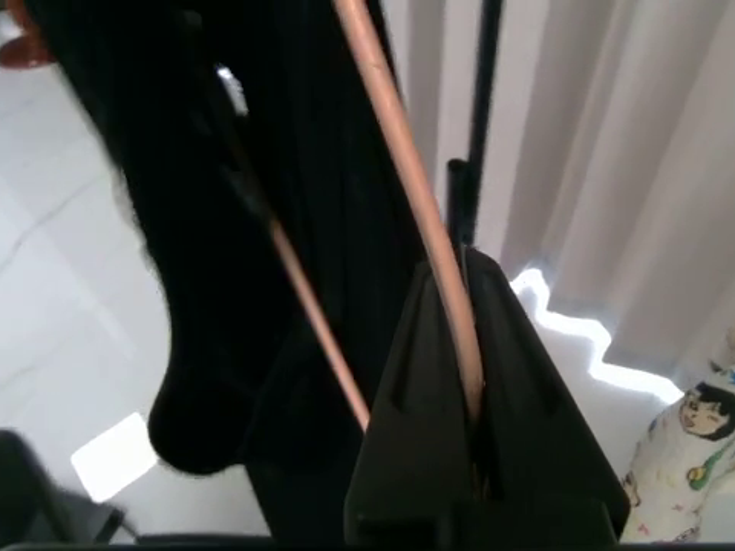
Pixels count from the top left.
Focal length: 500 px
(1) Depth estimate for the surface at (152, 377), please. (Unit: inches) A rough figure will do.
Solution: ~54 in.
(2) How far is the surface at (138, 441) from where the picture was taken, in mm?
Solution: ~1271 mm.
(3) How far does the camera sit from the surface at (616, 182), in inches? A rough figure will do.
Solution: ~36 in.
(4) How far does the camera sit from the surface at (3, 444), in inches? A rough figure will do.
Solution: ~18 in.
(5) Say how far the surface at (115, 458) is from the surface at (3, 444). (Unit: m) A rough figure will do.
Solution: ~0.90 m.
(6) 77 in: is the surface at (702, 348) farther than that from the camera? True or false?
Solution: False.
